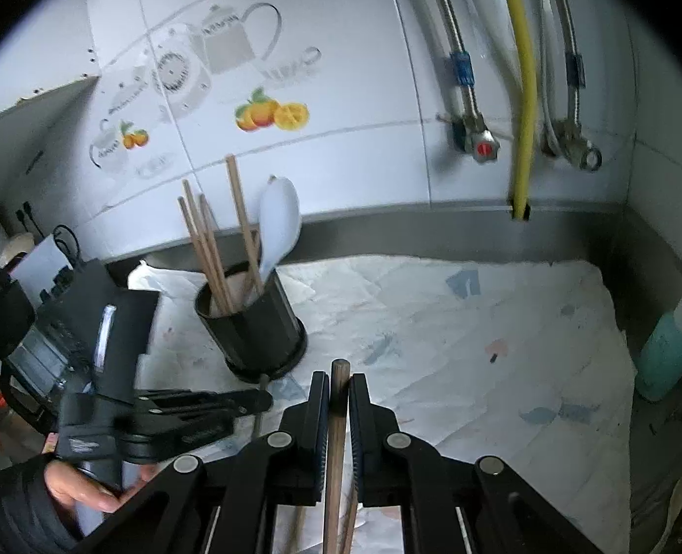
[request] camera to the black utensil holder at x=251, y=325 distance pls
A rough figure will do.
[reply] approximately 30 cm
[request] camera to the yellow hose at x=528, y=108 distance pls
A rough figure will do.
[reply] approximately 25 cm
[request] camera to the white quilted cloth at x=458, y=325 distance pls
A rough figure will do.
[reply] approximately 34 cm
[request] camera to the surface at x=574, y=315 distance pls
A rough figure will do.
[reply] approximately 29 cm
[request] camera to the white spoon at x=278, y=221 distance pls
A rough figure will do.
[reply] approximately 32 cm
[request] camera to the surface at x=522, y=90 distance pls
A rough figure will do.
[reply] approximately 26 cm
